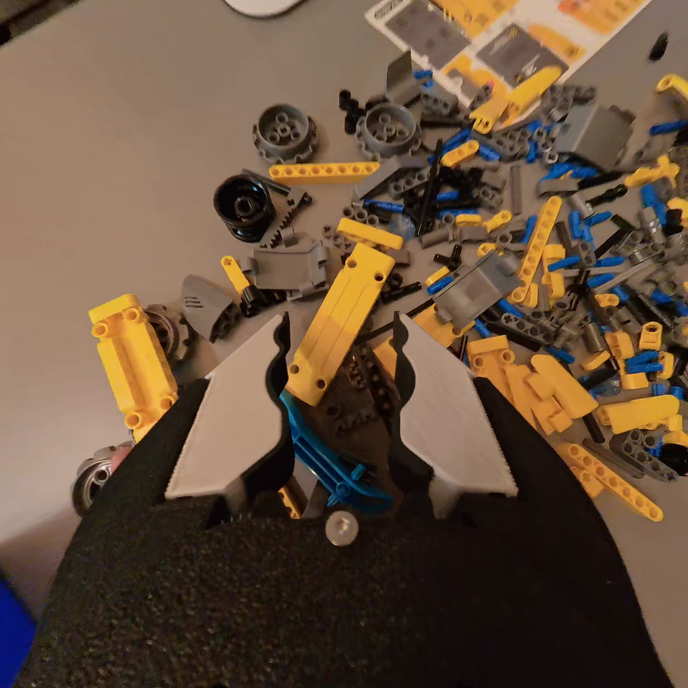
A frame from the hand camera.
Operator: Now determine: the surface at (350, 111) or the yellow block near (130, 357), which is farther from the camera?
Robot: Between the surface at (350, 111) and the yellow block near (130, 357), the object deeper in the scene is the surface at (350, 111).
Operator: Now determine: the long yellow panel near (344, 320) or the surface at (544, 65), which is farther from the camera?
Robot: Between the long yellow panel near (344, 320) and the surface at (544, 65), the object deeper in the scene is the surface at (544, 65).
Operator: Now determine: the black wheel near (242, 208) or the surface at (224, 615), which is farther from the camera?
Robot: Between the black wheel near (242, 208) and the surface at (224, 615), the object deeper in the scene is the black wheel near (242, 208).
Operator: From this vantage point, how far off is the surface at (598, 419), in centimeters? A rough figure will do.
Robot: The estimated depth of the surface at (598, 419) from the camera is 16 cm.
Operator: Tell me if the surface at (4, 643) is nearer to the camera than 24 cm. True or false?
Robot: True
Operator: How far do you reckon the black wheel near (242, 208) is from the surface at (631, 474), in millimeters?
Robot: As the crow flies, the black wheel near (242, 208) to the surface at (631, 474) is 258 mm.
